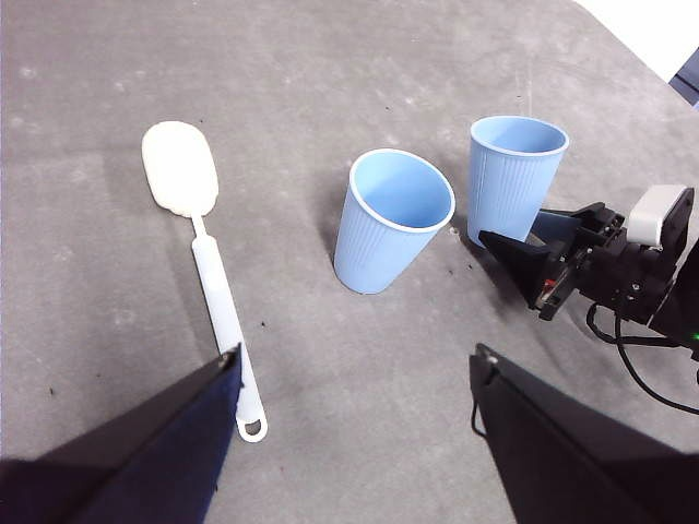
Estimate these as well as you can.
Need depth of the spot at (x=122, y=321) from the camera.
around 14.4 in
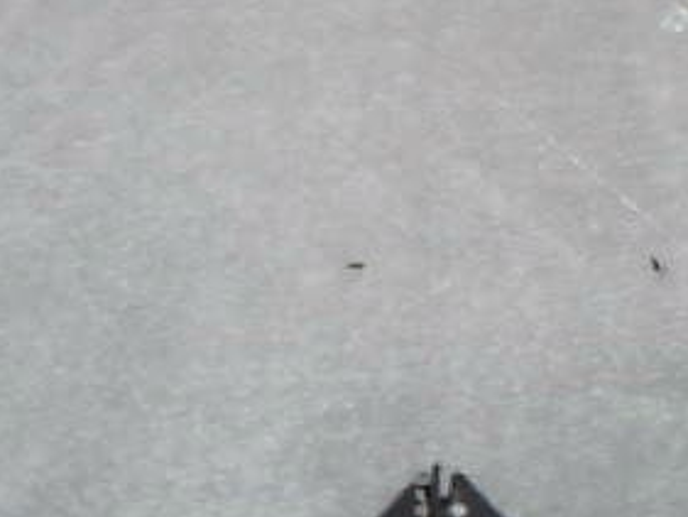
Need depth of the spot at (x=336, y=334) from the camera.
around 10.1 in
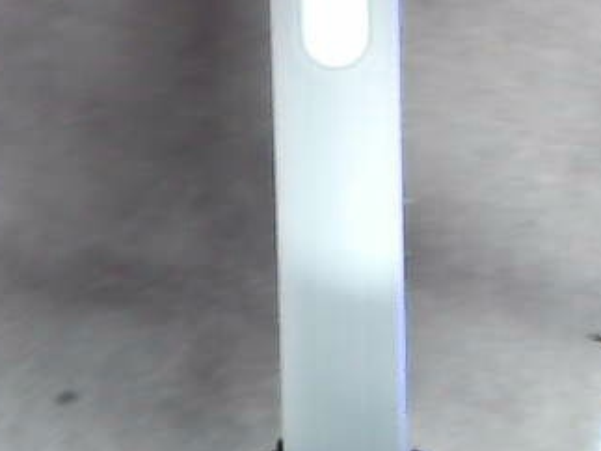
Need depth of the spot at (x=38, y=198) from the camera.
around 10.3 in
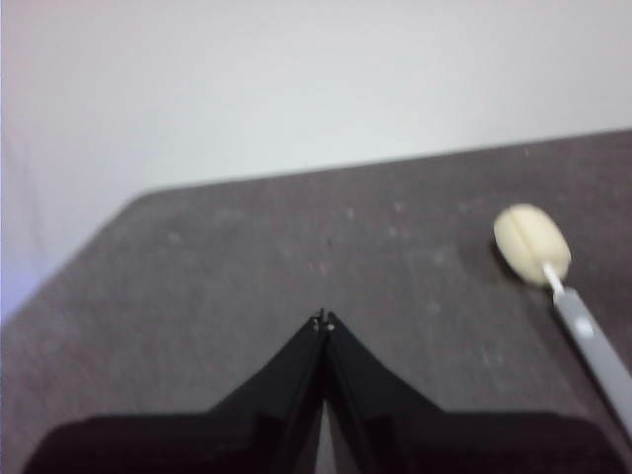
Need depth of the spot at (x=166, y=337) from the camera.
around 16.4 in
